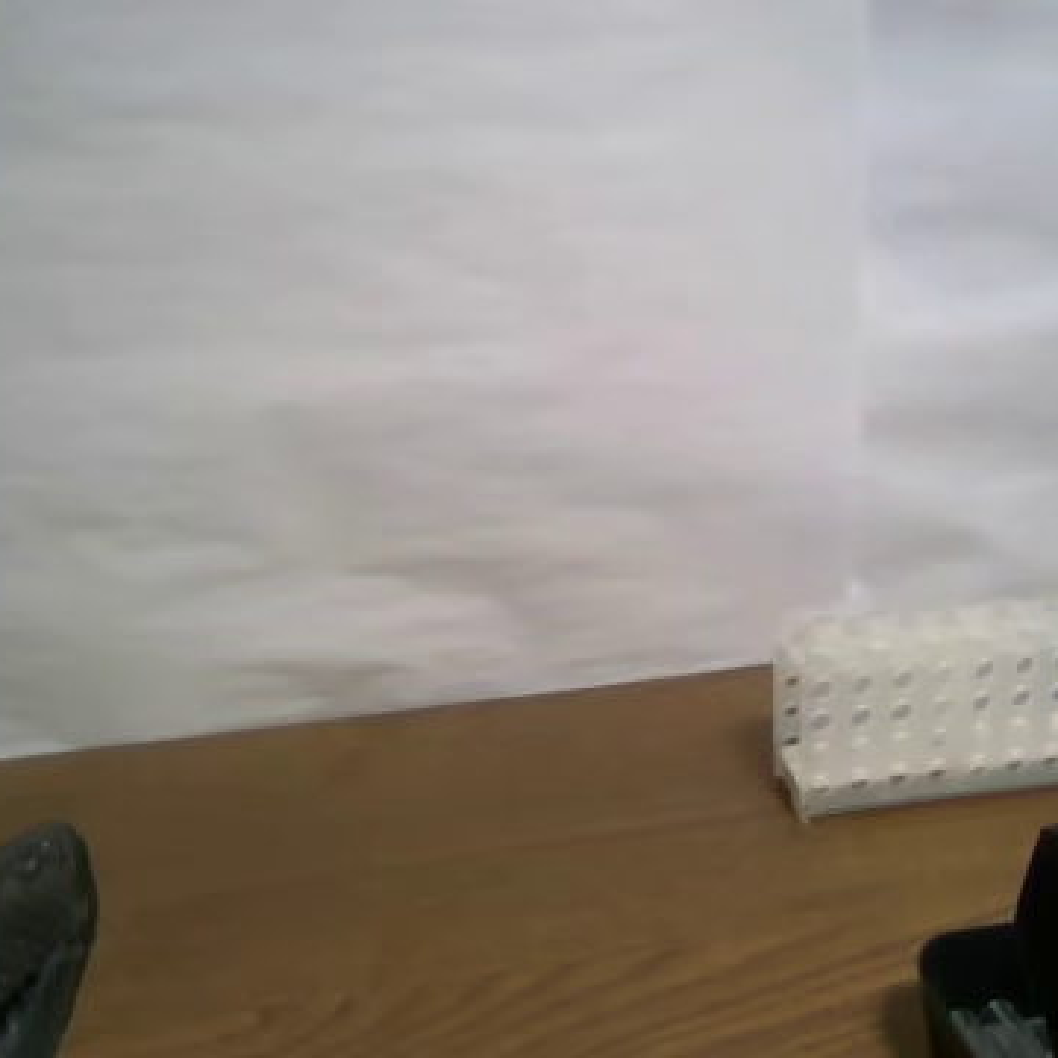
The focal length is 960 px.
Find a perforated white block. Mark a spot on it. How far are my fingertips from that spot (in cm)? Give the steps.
Where the fingertips would meet: pixel (552, 883), depth: about 9.6 cm
Perforated white block: pixel (953, 703), depth: about 51.0 cm
Forward = object depth - fingertip depth = 51.0 - 9.6 = 41.4 cm
Right of the fingertips: about 21.7 cm
Down from the fingertips: about 5.7 cm
Total distance = sqrt(forward^2 + right^2 + down^2) = sqrt(41.4^2 + 21.7^2 + 5.7^2) = 47.1 cm
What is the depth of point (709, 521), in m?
0.65
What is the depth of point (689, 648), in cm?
67.9
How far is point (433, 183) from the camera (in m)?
0.56
